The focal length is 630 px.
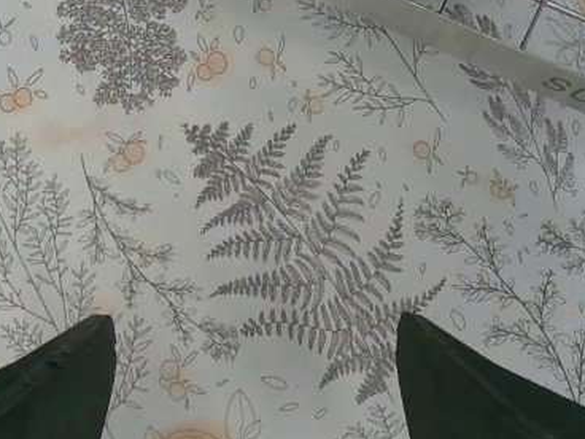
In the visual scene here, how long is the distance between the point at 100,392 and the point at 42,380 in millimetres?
39

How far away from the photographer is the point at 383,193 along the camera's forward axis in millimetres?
305

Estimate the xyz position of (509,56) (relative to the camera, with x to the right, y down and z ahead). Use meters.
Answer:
(0.086, -0.064, 0.254)

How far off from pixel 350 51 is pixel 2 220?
18.7 centimetres

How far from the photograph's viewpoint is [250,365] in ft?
0.958

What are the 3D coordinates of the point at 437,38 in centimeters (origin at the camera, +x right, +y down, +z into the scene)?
(6.0, -7.4, 26.4)

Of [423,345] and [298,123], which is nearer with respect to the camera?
[423,345]

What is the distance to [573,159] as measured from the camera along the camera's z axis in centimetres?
31.2

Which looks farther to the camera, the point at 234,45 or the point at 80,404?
the point at 234,45

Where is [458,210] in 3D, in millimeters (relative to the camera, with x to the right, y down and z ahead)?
(80, -4, 306)

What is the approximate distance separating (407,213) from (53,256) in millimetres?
171

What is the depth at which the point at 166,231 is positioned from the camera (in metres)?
0.297

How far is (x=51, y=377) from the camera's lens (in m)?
0.102

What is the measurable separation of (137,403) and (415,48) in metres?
0.218

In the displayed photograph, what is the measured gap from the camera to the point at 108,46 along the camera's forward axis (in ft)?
1.001

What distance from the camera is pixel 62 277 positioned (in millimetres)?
292

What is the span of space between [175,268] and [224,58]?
105 millimetres

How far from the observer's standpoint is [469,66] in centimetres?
31.4

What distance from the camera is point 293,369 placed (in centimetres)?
29.3

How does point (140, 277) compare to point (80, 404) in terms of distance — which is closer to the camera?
point (80, 404)

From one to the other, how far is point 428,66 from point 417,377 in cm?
21.3
